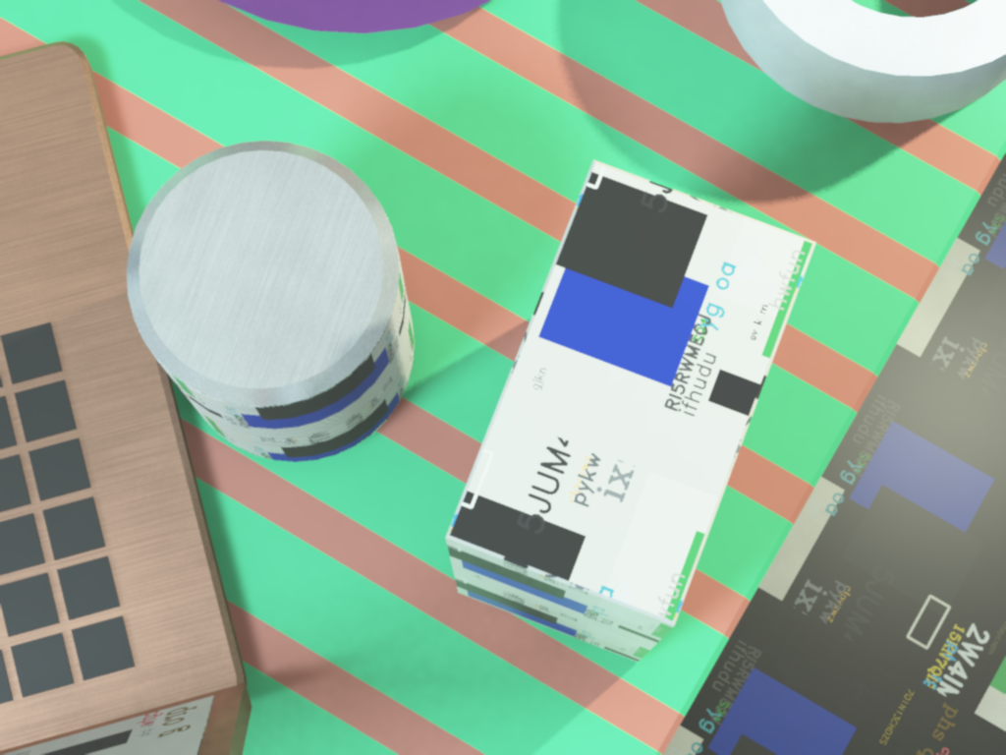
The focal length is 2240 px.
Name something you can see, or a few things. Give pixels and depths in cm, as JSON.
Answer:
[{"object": "box", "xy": [624, 412], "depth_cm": 55.2}]

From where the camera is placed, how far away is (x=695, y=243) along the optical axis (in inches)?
22.06

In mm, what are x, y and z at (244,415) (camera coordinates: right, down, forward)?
(-71, 10, 617)

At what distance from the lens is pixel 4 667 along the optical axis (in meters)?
0.679

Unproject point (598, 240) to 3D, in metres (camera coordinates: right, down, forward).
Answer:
(0.024, -0.034, 0.560)

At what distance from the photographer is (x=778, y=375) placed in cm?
70.9

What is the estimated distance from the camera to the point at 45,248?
0.705 meters

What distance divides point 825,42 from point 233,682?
26.5 centimetres

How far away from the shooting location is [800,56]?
0.693 meters

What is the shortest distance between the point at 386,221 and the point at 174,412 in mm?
125

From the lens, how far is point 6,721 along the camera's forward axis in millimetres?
677

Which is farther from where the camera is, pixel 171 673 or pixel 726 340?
pixel 171 673

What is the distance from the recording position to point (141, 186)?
72.1cm

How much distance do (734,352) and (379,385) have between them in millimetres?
133

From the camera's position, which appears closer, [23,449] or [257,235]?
[257,235]

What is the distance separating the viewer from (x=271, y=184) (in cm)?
60.7

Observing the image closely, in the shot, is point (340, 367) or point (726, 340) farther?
point (340, 367)
